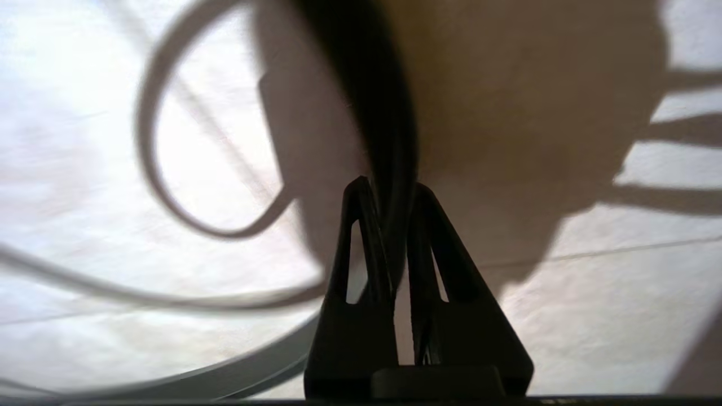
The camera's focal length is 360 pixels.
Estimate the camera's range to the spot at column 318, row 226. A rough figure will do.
~15 centimetres
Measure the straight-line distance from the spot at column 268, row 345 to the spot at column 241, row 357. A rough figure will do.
~3 centimetres
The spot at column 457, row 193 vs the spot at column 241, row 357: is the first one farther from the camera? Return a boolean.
false
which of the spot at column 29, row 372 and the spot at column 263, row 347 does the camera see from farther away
the spot at column 29, row 372
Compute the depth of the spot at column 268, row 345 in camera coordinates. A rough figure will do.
~23 centimetres
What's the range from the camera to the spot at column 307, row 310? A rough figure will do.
~20 centimetres
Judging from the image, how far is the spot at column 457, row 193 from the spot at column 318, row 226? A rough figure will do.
~6 centimetres
